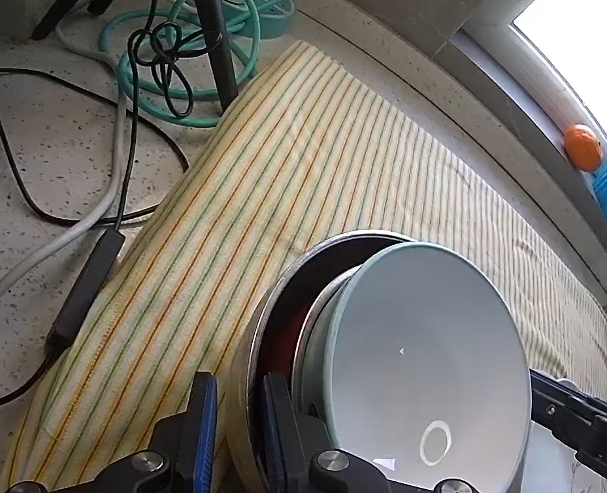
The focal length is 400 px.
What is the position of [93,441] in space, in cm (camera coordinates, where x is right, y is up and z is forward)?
(-8.7, -8.2, 13.8)

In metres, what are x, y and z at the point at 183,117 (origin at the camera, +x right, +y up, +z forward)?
(-0.078, 0.089, 0.255)

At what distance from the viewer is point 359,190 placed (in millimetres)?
286

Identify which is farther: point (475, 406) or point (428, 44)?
point (428, 44)

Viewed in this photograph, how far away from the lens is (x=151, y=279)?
0.598 ft

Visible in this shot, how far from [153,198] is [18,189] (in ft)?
0.285

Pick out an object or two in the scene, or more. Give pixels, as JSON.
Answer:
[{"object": "steel bowl", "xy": [257, 330]}]

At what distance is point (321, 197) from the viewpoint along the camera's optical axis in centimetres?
26.3

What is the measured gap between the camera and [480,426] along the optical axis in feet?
0.480

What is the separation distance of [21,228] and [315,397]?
19.0cm

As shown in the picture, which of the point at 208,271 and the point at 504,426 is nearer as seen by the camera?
the point at 504,426

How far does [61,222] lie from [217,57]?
0.152m

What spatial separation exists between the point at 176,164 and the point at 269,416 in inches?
8.21

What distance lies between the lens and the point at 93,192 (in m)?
0.221

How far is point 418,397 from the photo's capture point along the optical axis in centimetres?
14.7

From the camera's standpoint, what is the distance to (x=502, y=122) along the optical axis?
500 millimetres

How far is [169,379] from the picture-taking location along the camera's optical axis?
0.550ft

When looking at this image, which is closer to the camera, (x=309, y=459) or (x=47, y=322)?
(x=309, y=459)
